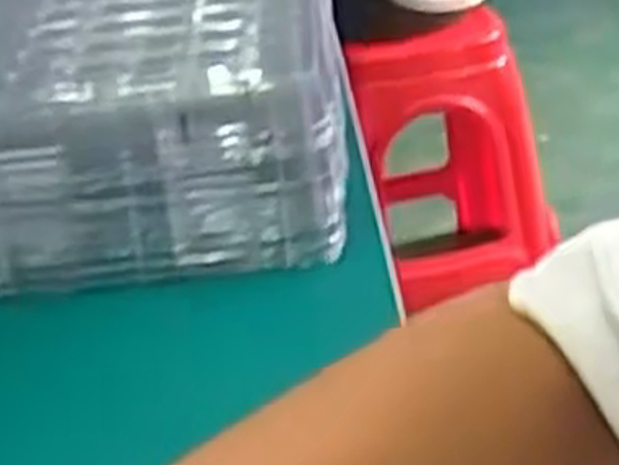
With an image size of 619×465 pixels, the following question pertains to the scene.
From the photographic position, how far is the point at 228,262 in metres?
0.659

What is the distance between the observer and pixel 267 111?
0.621 meters

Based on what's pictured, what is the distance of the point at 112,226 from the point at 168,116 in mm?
67

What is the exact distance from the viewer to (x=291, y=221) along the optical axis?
2.138 ft

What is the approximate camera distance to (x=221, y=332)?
0.774m

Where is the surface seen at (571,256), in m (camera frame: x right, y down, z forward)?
(0.068, 0.006, 0.322)

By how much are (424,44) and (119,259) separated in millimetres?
1202

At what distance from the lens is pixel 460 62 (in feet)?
5.932

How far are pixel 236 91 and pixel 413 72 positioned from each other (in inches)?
47.35

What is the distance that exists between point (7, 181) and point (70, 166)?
0.102 ft

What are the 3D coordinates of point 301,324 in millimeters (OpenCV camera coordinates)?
(-4, 59, 828)

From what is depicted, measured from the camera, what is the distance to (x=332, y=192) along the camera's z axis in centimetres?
64.9

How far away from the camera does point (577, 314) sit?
1.017ft

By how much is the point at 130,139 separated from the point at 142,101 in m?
0.021

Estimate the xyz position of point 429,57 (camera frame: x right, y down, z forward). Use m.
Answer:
(0.173, -0.251, 1.785)

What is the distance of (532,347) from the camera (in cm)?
31.1

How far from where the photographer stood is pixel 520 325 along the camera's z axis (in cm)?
31.5
